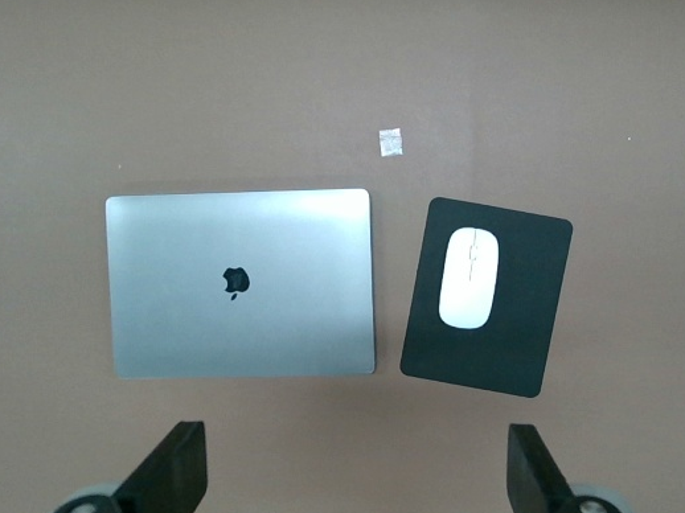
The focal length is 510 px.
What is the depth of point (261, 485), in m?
0.600
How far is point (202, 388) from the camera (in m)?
0.597
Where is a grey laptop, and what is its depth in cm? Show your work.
Position in the image: (234, 283)
Opposite edges: (111, 288), (371, 281)
Size in pixels = √((371 - 111)² + (288 - 281)²) = 260 px
Physical size ≈ 29.9 cm
Depth = focal length · physical size / size in pixels = 510 · 29.9 / 260 = 58.6 cm
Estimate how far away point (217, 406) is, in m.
0.597
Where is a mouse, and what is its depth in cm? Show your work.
Position in the image: (470, 275)
Opposite edges: (461, 328), (477, 228)
Size in pixels = √((477 - 461)² + (328 - 228)²) = 101 px
Physical size ≈ 11.5 cm
Depth = focal length · physical size / size in pixels = 510 · 11.5 / 101 = 58.1 cm
